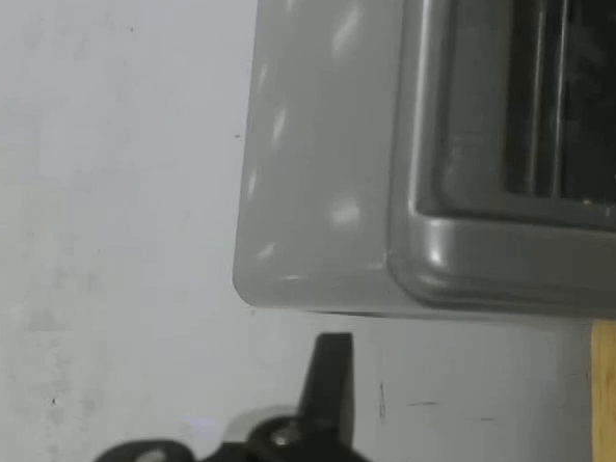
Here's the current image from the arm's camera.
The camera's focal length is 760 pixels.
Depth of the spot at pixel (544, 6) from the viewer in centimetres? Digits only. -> 20.1
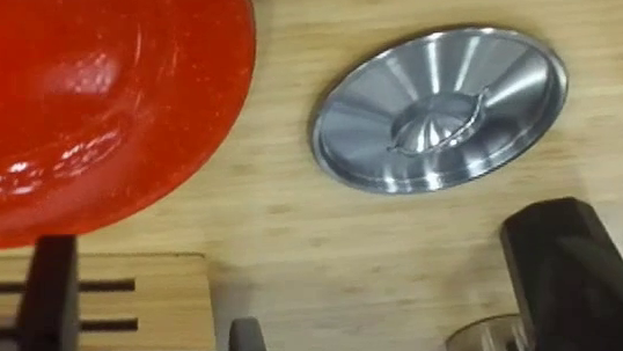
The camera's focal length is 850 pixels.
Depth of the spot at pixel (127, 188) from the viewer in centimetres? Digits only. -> 41.8
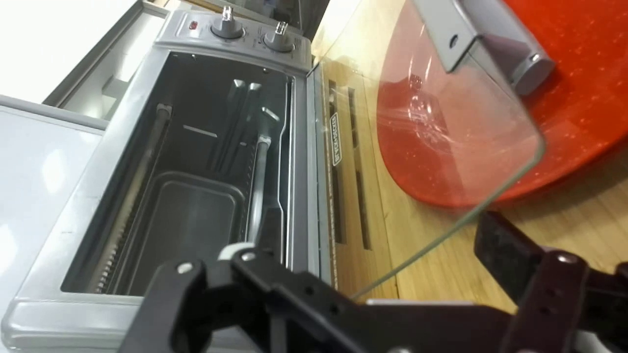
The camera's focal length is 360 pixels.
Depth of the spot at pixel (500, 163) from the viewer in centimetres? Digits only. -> 18.6
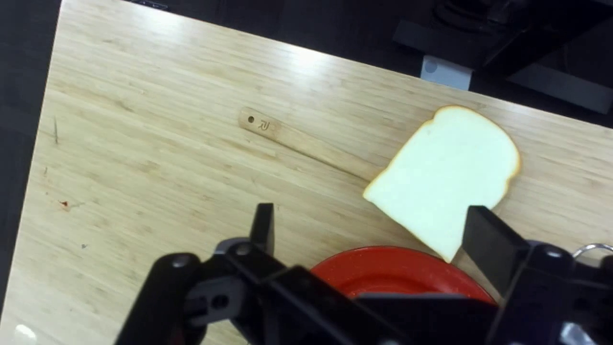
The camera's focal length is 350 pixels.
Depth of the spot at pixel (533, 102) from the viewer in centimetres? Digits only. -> 109.3
